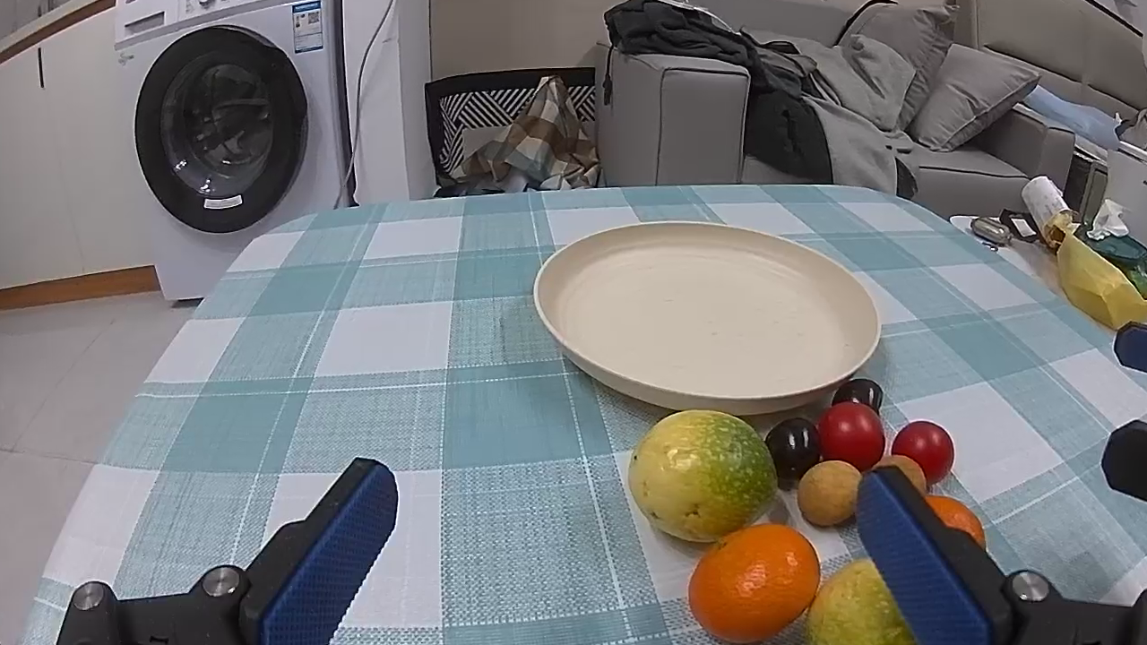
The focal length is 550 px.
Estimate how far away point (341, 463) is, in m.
0.212
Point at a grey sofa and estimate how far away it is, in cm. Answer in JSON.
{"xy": [969, 182], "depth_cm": 118.3}
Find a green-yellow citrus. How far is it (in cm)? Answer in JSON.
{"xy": [701, 475], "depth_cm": 16.9}
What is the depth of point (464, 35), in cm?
147.2
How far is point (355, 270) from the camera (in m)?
0.369
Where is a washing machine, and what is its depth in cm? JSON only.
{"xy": [233, 139], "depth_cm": 109.7}
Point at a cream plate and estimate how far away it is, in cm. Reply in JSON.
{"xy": [708, 309], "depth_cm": 33.1}
